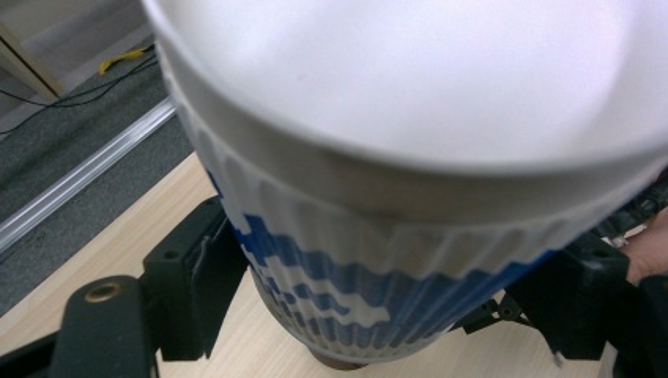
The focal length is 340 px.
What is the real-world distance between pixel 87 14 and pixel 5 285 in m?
1.173

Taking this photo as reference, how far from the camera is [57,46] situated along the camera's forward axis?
1452mm

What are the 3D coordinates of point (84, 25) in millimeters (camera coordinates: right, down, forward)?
(-1118, -729, 1511)

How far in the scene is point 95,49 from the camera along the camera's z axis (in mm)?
1512

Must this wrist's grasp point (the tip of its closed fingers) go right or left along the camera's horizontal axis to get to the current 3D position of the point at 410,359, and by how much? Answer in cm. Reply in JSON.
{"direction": "right", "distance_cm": 7.9}

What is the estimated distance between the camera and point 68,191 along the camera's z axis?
3.914 ft

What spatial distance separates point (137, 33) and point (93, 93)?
380 millimetres

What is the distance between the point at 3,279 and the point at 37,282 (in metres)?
0.105

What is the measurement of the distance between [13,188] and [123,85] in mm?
549

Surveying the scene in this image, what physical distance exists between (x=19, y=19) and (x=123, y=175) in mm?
664

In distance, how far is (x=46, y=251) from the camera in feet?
3.610

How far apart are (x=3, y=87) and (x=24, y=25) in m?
0.254

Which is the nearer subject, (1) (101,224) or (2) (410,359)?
(2) (410,359)

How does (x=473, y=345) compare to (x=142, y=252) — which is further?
(x=142, y=252)

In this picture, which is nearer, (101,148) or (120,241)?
(120,241)

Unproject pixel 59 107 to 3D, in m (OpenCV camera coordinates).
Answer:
(-1.115, -0.329, 1.369)

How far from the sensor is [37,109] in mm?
1366

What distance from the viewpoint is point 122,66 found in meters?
1.481

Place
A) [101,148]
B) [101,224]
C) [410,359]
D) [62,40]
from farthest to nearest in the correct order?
[62,40], [101,148], [101,224], [410,359]

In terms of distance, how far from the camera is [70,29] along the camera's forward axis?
1.463m

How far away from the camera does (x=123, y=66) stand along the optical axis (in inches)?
58.32

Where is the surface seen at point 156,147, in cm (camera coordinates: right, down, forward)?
(-67.7, -16.0, 129.3)

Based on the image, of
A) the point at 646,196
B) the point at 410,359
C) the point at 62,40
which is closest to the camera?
the point at 646,196

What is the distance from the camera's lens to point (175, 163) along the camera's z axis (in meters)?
1.258

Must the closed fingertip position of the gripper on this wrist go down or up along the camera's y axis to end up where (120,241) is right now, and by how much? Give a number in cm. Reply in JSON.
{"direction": "down", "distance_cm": 6.3}

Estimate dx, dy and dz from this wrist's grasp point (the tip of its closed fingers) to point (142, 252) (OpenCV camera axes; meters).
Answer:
(-0.263, 0.076, 0.334)

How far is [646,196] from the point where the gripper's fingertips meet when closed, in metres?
0.145
